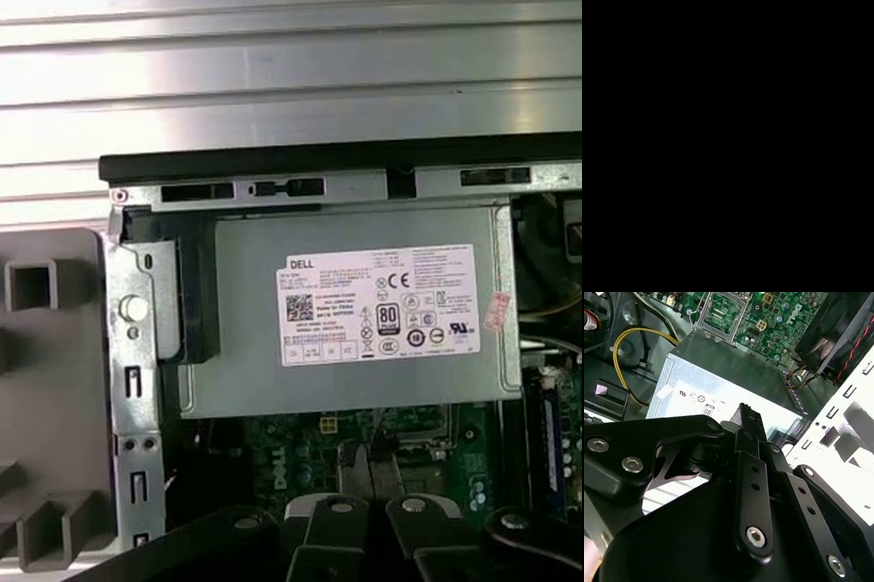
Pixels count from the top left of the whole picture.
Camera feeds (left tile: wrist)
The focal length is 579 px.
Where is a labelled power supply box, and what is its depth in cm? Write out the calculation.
Location: (350, 321)
Opposite edges: (340, 215), (350, 407)
Apparent size = √((350 - 340)² + (407 - 215)²) = 192 px
Real size ≈ 7.5 cm
Distance = focal length × real size / apparent size = 579 × 7.5 / 192 = 22.6 cm
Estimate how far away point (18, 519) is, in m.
0.34
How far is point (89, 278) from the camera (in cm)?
37.6
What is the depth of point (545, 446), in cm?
35.0
